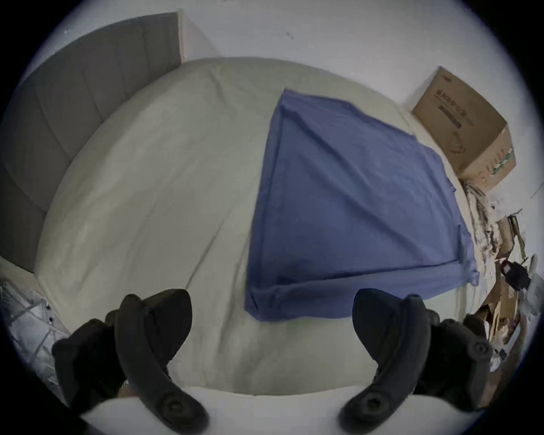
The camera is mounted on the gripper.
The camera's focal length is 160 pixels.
<question>Which of the spot at (214,267) and the spot at (318,154) is the camera farther from? Use a full sentence.</question>
<answer>Between the spot at (214,267) and the spot at (318,154), the object deeper in the scene is the spot at (318,154).</answer>
<question>Which of the spot at (355,348) and the spot at (315,95) is the camera farther from? Use a full sentence.</question>
<answer>Between the spot at (355,348) and the spot at (315,95), the object deeper in the scene is the spot at (315,95).</answer>
<question>Which of the spot at (214,273) and the spot at (300,113) is the camera farther from? Use a full sentence.</question>
<answer>Between the spot at (214,273) and the spot at (300,113), the object deeper in the scene is the spot at (300,113).</answer>
<question>please estimate depth for the spot at (395,284)
Use a full sentence.</question>
<answer>From where the picture was taken, the spot at (395,284) is about 15.9 cm away.</answer>
<question>what is distance between the spot at (315,95) and the spot at (355,348)
Use a full sentence.</question>
<answer>Between the spot at (315,95) and the spot at (355,348), the distance is 53.6 cm.</answer>
<question>Measure the straight-line distance from the spot at (300,113) to the spot at (318,154). Use a full sentence.</question>
<answer>A string stretched from the spot at (300,113) to the spot at (318,154) would measure 12.7 cm.</answer>
<question>Length of the straight line joining the spot at (214,267) and the spot at (214,273)? Use a full sentence.</question>
<answer>The Euclidean distance from the spot at (214,267) to the spot at (214,273) measures 0.6 cm.</answer>
